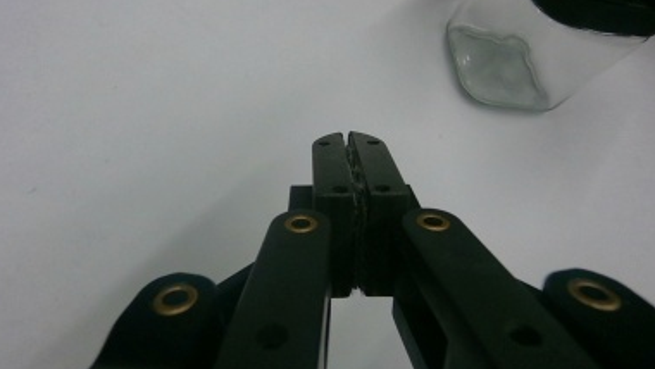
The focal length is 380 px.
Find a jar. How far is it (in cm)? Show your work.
Position in the image: (550, 19)
Edge pixels: (447, 37), (648, 37)
Apparent size = 648 − 447 = 201 px
Actual size ≈ 11.0 cm
Depth = focal length × actual size ÷ apparent size = 380 × 11.0 ÷ 201 = 20.8 cm
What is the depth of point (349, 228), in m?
0.09
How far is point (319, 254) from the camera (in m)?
0.07
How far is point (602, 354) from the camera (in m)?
0.05
